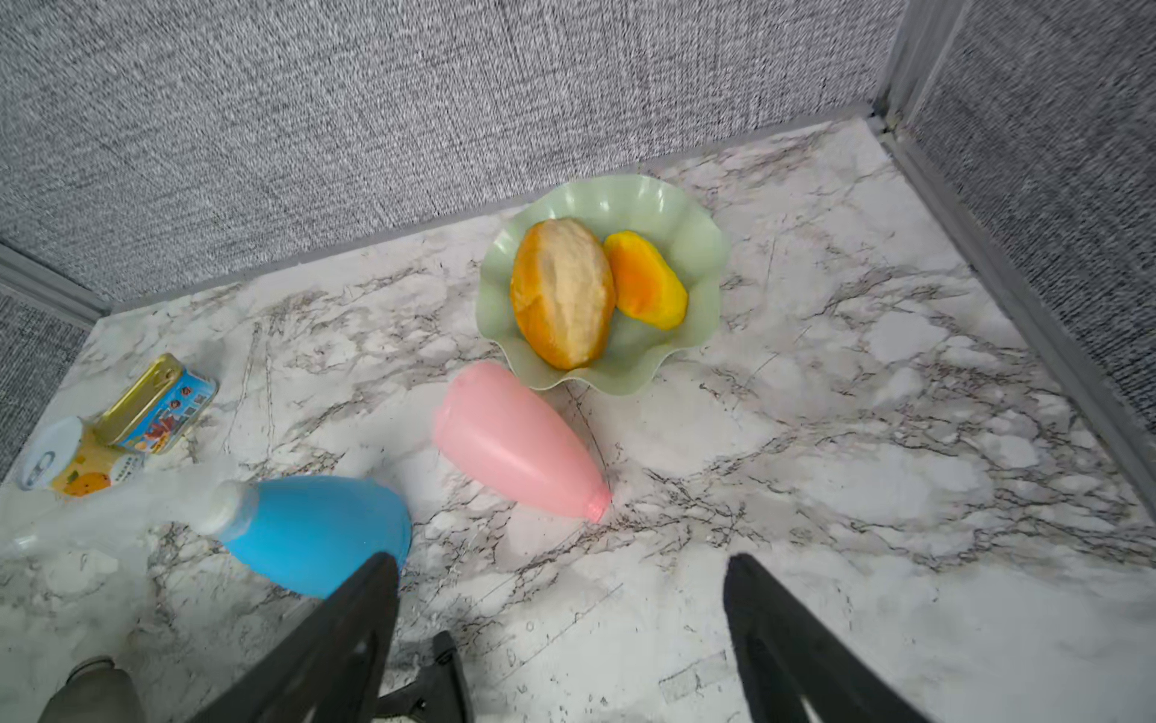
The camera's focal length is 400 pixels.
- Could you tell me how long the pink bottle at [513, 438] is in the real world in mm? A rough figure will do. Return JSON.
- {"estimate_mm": 147}
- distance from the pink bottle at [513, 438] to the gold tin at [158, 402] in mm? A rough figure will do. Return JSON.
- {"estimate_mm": 444}
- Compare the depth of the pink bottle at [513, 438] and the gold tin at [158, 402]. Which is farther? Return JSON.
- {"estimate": "gold tin"}
